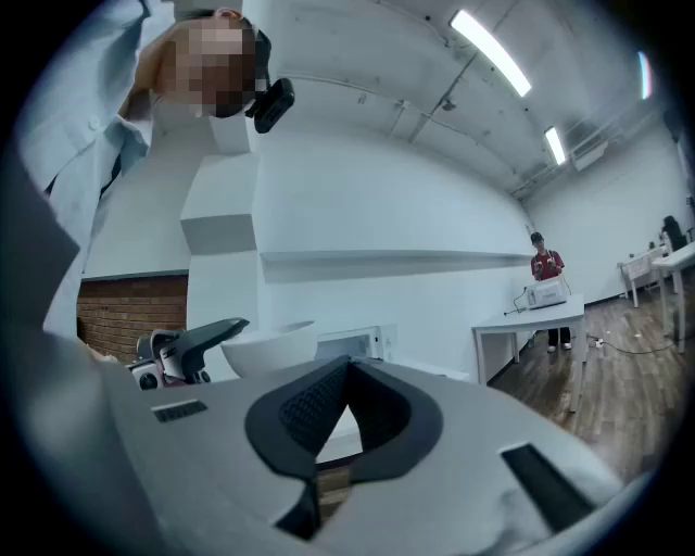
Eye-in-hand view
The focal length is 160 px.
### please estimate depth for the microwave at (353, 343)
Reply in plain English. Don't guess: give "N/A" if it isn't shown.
The photo places the microwave at (353, 343) at a depth of 97.4 centimeters.

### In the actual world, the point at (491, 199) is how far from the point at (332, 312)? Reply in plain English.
A string stretched from the point at (491, 199) to the point at (332, 312) would measure 296.4 centimeters.

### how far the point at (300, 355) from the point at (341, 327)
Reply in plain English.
Between the point at (300, 355) and the point at (341, 327), the distance is 92.8 centimeters.

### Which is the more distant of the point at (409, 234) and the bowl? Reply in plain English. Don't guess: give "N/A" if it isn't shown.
For the point at (409, 234) versus the bowl, the deeper object is the point at (409, 234).

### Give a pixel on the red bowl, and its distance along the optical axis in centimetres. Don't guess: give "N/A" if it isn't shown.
N/A

